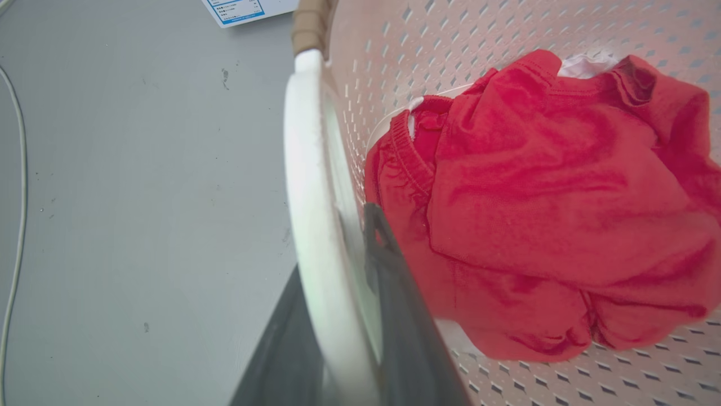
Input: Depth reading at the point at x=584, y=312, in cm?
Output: 18.1 centimeters from the camera.
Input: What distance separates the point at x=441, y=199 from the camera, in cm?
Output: Around 21.0 centimeters.
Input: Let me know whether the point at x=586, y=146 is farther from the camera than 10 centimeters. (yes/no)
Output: Yes
